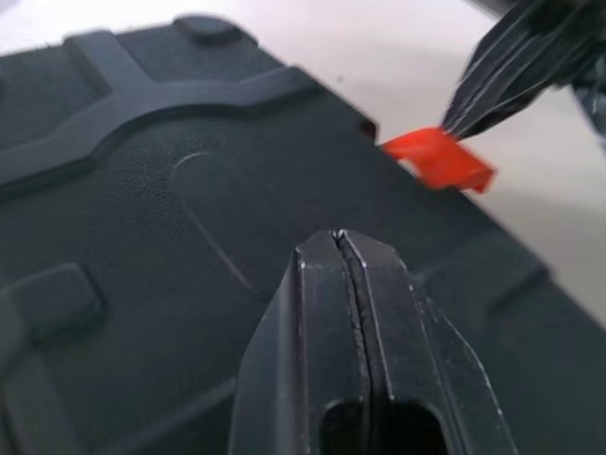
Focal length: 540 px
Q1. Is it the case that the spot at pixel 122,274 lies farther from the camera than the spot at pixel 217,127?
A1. no

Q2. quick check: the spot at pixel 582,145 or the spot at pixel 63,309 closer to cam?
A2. Going with the spot at pixel 63,309.

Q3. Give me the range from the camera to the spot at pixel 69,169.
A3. Roughly 16.6 centimetres from the viewpoint.

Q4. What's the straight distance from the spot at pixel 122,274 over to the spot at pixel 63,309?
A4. Close to 1.7 centimetres.

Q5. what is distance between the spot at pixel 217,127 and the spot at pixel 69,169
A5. 5.2 centimetres

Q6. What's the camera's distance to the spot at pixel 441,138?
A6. 20.3 centimetres, roughly.

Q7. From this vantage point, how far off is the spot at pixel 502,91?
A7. About 20.4 centimetres from the camera.

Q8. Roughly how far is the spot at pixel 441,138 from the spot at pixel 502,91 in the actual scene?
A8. Somewhere around 3.0 centimetres.

